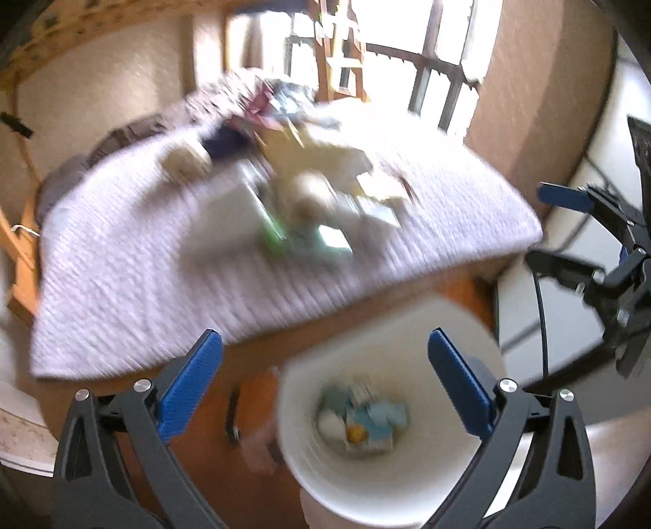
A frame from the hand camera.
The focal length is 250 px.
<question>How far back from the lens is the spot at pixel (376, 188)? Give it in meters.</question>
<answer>0.212 meters</answer>
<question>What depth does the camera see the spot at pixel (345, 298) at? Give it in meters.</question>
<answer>0.161 meters</answer>
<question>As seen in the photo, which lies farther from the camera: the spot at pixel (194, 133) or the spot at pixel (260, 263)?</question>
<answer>the spot at pixel (194, 133)</answer>
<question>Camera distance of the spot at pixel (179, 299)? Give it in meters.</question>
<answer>0.146 meters</answer>
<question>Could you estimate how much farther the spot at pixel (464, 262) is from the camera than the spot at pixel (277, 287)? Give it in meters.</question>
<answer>0.032 meters</answer>
